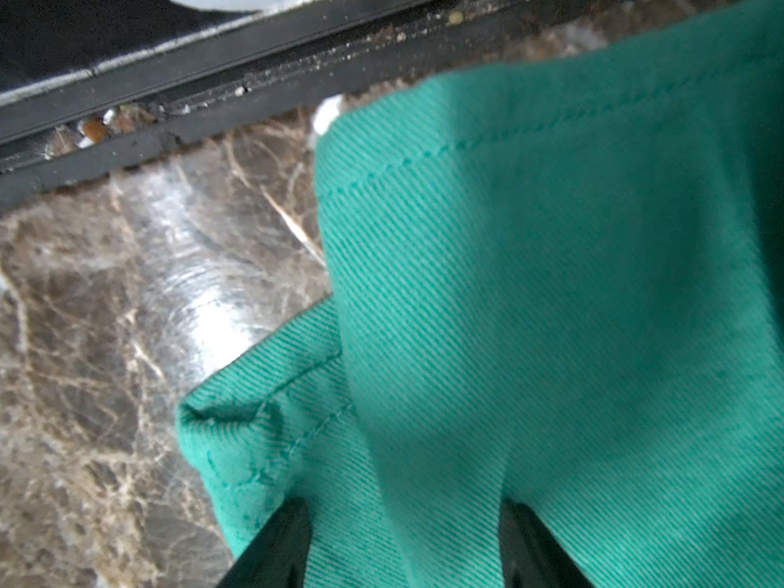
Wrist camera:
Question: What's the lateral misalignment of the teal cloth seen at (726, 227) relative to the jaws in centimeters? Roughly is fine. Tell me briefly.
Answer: 8 cm right, approximately.

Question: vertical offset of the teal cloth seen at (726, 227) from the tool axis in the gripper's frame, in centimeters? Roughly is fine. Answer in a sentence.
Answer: The gripper should go 7 cm up.

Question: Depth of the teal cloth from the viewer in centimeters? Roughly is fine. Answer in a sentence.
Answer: The camera is 9 cm from the teal cloth.

